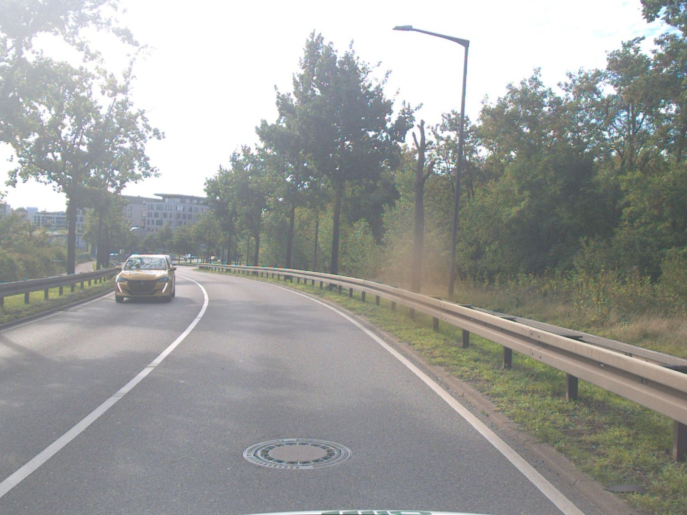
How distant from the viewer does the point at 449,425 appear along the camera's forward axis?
6.32m

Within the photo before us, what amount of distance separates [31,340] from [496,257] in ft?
90.3

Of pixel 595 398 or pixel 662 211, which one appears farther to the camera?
pixel 662 211

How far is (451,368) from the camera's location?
9.13 meters

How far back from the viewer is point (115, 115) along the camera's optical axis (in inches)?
1004

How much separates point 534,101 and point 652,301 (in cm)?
2121

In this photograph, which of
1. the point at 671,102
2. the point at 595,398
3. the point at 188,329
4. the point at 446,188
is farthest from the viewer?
the point at 446,188

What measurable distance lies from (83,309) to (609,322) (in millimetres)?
13485

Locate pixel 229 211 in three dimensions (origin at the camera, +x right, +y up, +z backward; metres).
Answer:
(-8.89, 3.41, -54.22)

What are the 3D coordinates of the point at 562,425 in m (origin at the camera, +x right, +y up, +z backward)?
(1.91, -1.40, -6.06)

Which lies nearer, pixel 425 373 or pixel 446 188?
pixel 425 373

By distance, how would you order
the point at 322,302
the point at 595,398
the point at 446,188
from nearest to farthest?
the point at 595,398
the point at 322,302
the point at 446,188

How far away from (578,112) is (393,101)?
10794 mm

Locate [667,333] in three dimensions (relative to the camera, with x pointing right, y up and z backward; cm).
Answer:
(597, -134, -1282)

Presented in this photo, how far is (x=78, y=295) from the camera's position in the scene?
22.6 metres

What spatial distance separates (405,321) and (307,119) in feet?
44.4

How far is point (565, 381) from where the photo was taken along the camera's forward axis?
794 centimetres

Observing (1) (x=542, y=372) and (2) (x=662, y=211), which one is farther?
(2) (x=662, y=211)

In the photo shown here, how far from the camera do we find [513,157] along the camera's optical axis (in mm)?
44701

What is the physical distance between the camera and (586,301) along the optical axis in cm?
1781

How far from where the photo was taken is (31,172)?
26.8 metres

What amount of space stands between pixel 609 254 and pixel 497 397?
2355cm

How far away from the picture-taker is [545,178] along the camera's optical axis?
35.4 m
